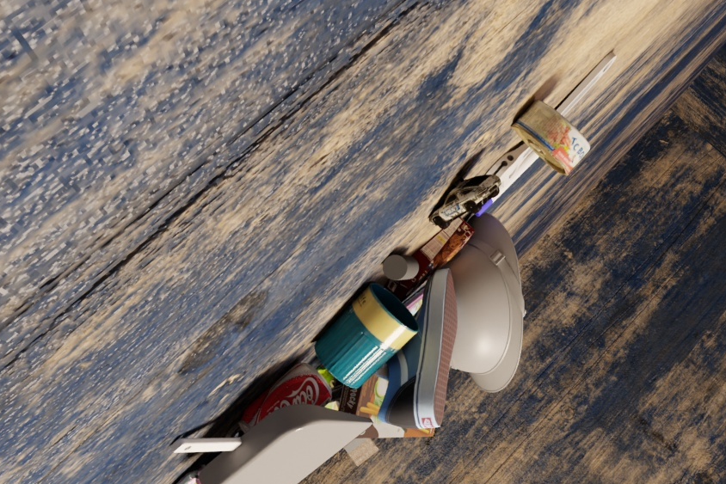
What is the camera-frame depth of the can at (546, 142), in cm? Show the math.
Edge pixels: (524, 111), (580, 161)
True size across the view ≈ 8.7 cm
Apparent size = √((580 - 524)² + (161 - 111)²) = 75 px
Focal length ≈ 790 px
Depth = focal length × true size / apparent size = 790 × 8.7 / 75 = 91.6 cm
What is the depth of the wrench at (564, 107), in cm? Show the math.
Edge pixels: (616, 59), (499, 176)
True size across the view ≈ 22.2 cm
Apparent size = √((616 - 499)² + (176 - 59)²) = 165 px
Depth = focal length × true size / apparent size = 790 × 22.2 / 165 = 106.3 cm
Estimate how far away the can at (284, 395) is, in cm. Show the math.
Edge pixels: (239, 420), (332, 388)
True size across the view ≈ 11.8 cm
Apparent size = √((332 - 239)² + (420 - 388)²) = 98 px
Depth = focal length × true size / apparent size = 790 × 11.8 / 98 = 95.1 cm
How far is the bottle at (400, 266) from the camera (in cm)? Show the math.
Edge pixels: (382, 267), (419, 267)
True size across the view ≈ 4.5 cm
Apparent size = 419 - 382 = 37 px
Depth = focal length × true size / apparent size = 790 × 4.5 / 37 = 96.1 cm
